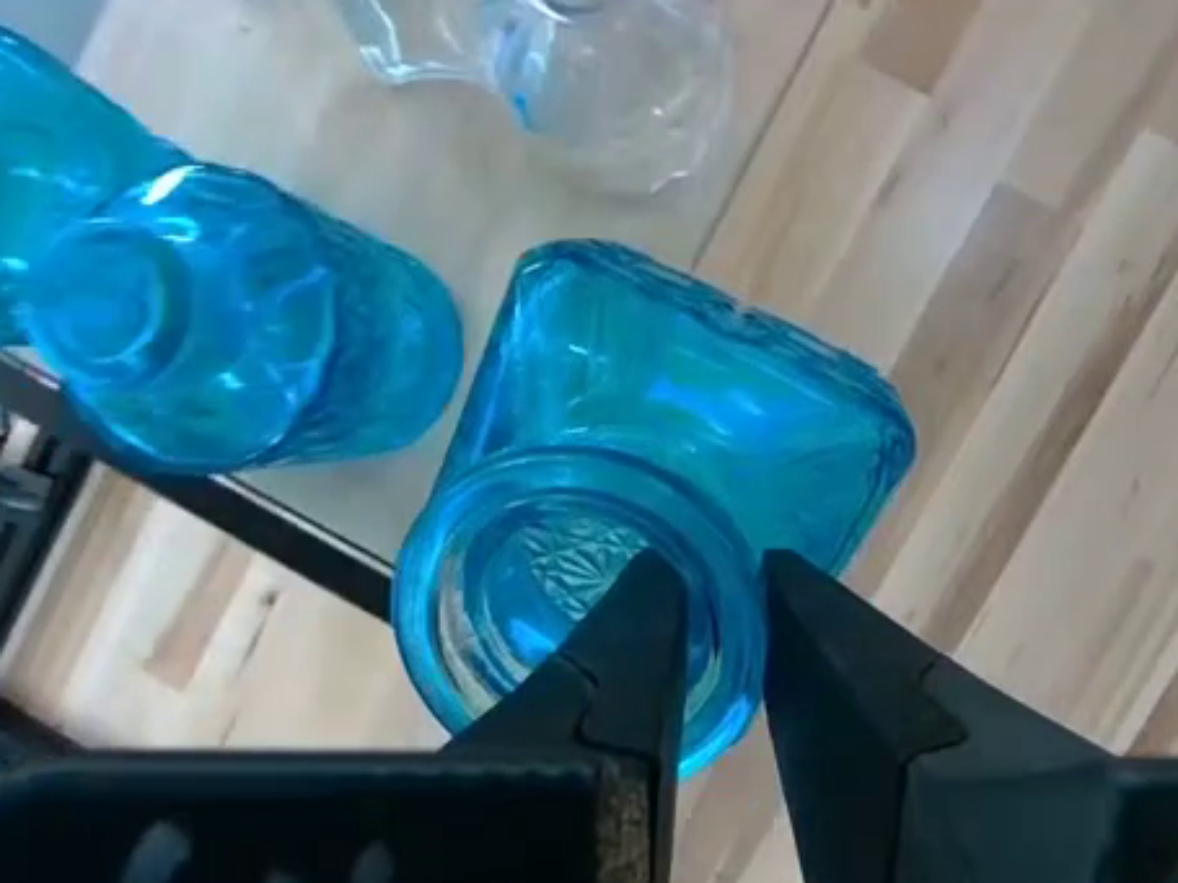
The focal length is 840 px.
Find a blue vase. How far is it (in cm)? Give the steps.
Location: (244, 332)
Edge pixels: (222, 170), (257, 465)
Span in pixels = sqrt((257 - 222)^2 + (465 - 170)^2) = 297 px
Real span: about 5.9 cm
Distance from the camera = focal length * real span / span in pixels = 840 * 5.9 / 297 = 16.7 cm
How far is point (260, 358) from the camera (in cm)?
16.0
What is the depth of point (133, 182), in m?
0.19
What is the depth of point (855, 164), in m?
0.38
